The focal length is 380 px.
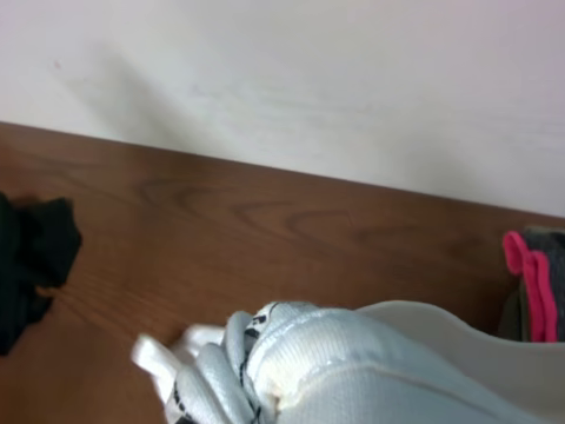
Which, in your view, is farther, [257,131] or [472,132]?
[257,131]

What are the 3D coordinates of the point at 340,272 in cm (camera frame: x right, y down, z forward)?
(8.1, 8.5, 53.9)

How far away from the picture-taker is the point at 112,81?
646 millimetres

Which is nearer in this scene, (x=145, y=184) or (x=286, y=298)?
(x=286, y=298)

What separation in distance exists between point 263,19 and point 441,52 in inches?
8.47

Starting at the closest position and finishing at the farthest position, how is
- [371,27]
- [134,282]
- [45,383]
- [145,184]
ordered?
[371,27], [45,383], [134,282], [145,184]

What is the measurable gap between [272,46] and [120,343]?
0.442 meters

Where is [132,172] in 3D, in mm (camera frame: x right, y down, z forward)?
(-285, -75, 712)

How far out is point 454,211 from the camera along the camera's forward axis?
1.914 feet

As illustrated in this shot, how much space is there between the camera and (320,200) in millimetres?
622

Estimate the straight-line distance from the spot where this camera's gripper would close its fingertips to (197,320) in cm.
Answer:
44.8

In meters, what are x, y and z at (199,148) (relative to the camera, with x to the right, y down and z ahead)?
(-0.156, -0.118, 0.712)

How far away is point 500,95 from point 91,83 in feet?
2.107

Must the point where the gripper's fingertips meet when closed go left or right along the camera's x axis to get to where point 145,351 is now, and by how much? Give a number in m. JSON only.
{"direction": "left", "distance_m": 0.145}

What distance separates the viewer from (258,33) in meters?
0.488

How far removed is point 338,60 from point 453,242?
0.978ft

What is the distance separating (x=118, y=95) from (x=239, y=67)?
0.882 ft

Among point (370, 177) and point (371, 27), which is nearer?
point (371, 27)

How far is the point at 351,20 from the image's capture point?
0.438 meters

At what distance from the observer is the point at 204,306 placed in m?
0.526

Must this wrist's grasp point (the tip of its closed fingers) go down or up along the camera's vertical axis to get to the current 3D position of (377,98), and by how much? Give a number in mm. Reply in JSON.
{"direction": "up", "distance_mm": 184}

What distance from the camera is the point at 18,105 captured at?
0.799 m

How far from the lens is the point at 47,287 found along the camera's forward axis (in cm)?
56.2

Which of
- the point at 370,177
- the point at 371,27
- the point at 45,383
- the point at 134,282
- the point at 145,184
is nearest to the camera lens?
the point at 371,27

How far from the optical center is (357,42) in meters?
0.457

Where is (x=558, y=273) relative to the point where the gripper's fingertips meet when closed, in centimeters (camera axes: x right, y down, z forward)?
(27.5, 2.6, 28.8)

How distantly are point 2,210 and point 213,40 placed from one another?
43.5cm
